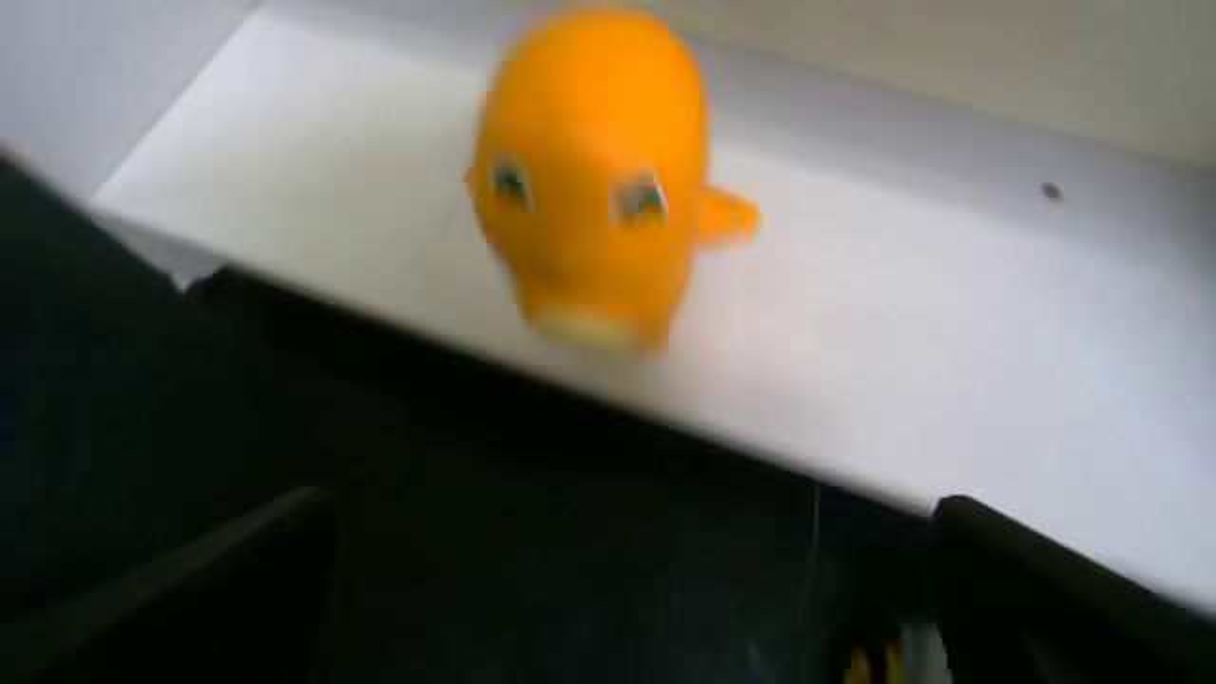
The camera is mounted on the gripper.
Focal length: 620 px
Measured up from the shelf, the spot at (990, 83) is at 1.6 cm.
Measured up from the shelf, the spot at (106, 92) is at 2.1 cm.
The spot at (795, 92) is 0.0 cm above the shelf.
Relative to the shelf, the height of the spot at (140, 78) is 1.6 cm.
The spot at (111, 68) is 2.7 cm above the shelf.
